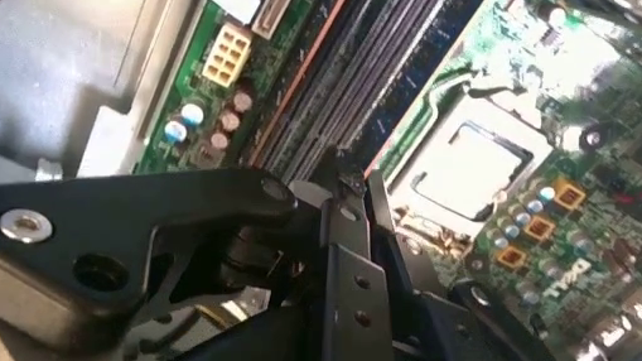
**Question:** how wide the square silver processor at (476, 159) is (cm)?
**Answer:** 5.5 cm.

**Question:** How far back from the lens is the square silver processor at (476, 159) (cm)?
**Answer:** 20.1 cm.

